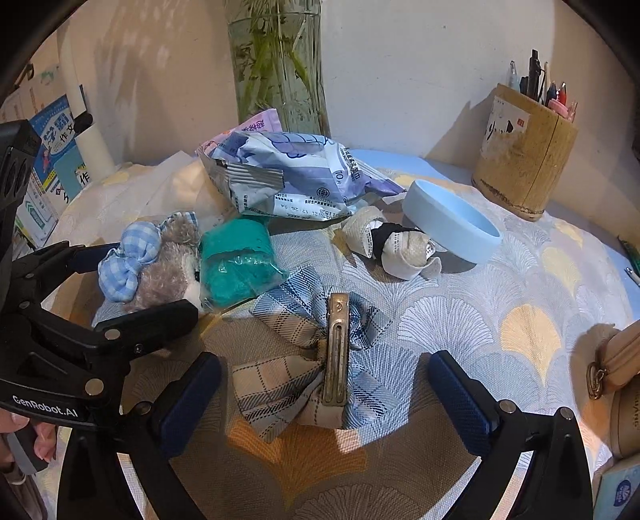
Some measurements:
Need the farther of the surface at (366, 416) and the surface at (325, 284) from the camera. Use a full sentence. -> For the surface at (366, 416) versus the surface at (325, 284), the deeper object is the surface at (325, 284).
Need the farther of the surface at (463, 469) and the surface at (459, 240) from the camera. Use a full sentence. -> For the surface at (463, 469) versus the surface at (459, 240), the deeper object is the surface at (459, 240).
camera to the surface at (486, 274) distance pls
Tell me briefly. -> The surface at (486, 274) is at a depth of 137 millimeters.
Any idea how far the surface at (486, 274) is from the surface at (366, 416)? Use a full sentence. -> The segment joining the surface at (486, 274) and the surface at (366, 416) has a length of 120 millimeters.
